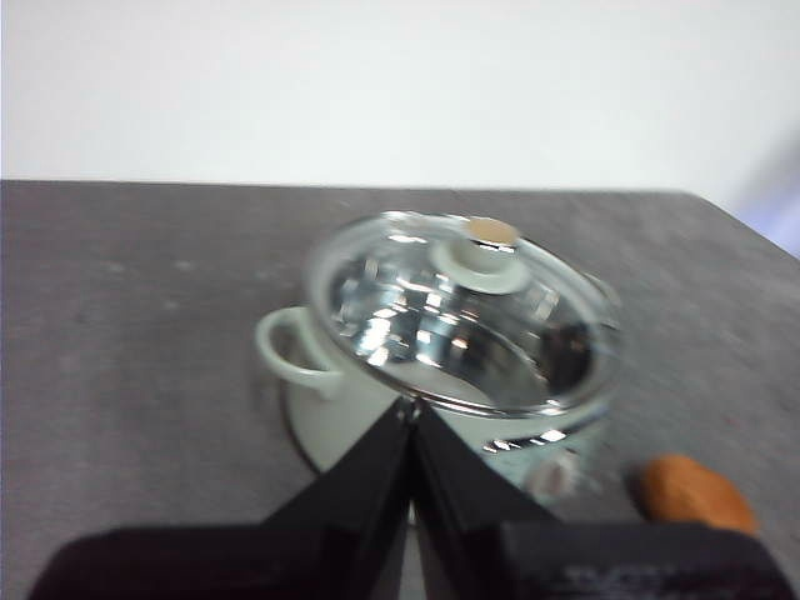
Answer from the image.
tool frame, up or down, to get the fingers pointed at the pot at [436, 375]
It's down.
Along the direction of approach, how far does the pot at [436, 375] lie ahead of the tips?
Approximately 35.6 centimetres.
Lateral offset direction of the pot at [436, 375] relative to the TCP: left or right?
Easy: right.
